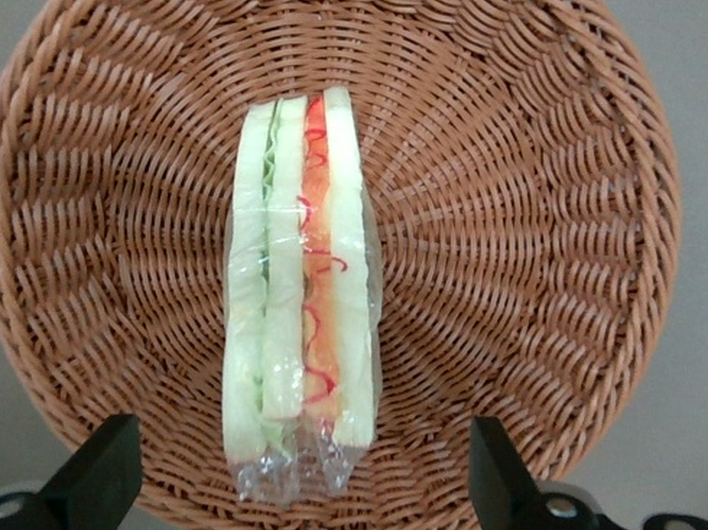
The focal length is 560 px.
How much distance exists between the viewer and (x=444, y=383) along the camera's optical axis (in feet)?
0.949

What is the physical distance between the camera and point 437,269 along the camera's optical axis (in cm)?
27.2

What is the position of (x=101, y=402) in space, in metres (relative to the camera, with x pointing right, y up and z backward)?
(-0.118, -0.064, -0.263)

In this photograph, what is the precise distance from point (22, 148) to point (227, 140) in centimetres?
8.5

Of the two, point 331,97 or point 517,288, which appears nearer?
point 331,97

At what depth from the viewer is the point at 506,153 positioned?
0.854ft

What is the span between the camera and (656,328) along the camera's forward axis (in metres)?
0.234

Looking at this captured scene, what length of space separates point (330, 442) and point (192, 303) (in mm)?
134

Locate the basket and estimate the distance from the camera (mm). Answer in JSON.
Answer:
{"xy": [535, 152], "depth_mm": 265}

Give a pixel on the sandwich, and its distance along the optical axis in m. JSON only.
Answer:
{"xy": [299, 309], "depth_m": 0.186}

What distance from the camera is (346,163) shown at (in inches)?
8.29

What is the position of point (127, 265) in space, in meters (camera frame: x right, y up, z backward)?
(-0.112, 0.000, -0.277)

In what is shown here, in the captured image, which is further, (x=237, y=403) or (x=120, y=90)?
(x=120, y=90)

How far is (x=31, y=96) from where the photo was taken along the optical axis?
0.220 metres

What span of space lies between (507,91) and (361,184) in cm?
10.0

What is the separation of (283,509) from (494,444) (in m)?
0.174

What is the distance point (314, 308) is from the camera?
18.6cm

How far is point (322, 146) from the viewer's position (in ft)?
0.706

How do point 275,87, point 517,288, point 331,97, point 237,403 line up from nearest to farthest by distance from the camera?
point 237,403 → point 331,97 → point 275,87 → point 517,288
